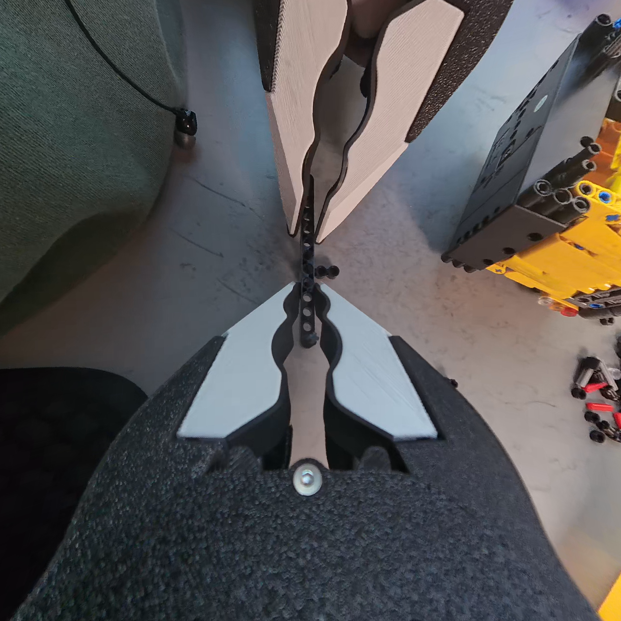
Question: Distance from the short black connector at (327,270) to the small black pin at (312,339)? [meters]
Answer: About 0.05 m

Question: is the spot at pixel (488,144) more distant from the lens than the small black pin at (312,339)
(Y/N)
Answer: Y

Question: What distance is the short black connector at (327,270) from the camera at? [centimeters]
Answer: About 17 cm

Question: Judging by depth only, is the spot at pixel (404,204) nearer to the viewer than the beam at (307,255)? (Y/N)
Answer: N

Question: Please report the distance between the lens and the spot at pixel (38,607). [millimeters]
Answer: About 40 mm

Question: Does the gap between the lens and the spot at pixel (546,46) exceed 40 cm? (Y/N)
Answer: N

